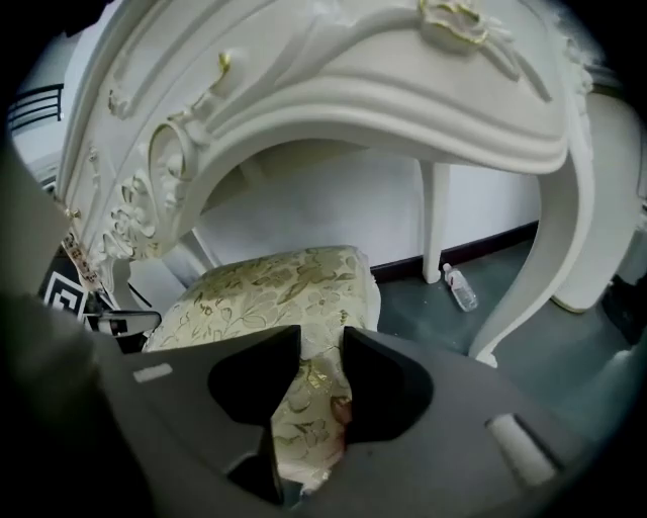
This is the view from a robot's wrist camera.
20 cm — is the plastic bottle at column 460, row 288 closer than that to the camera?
No
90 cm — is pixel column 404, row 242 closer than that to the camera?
Yes
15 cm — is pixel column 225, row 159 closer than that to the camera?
Yes
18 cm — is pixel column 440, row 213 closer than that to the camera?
No
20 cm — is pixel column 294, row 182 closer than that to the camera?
No
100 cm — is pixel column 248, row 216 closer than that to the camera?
Yes
